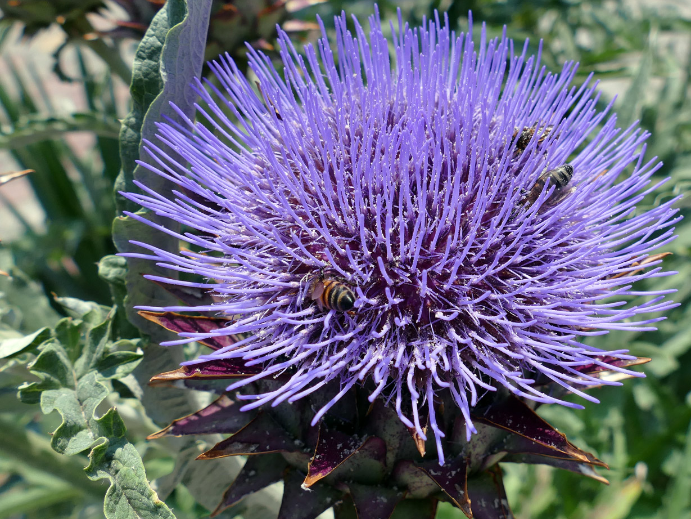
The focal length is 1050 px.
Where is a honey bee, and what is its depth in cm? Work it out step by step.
Position in the image: (555, 180)
Edge pixels: (525, 204), (573, 170)
Apparent size = √((573 - 525)² + (204 - 170)²) = 59 px
Real size ≈ 1.4 cm
Distance from the camera = focal length · real size / apparent size = 1050 · 1.4 / 59 = 24.9 cm
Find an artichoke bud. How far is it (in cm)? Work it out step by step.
Position in the image: (366, 455)
Edge pixels: (153, 435), (602, 479)
Apparent size = √((602 - 153)² + (479 - 435)²) = 451 px
Real size ≈ 10.6 cm
Distance from the camera = focal length · real size / apparent size = 1050 · 10.6 / 451 = 24.7 cm
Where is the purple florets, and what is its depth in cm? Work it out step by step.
Position in the image: (411, 221)
Edge pixels: (132, 197), (651, 253)
Apparent size = √((651 - 132)² + (253 - 197)²) = 522 px
Real size ≈ 12.5 cm
Distance from the camera = focal length · real size / apparent size = 1050 · 12.5 / 522 = 25.1 cm
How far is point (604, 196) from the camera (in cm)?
26.3
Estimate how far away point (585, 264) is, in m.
0.256
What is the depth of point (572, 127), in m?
0.276
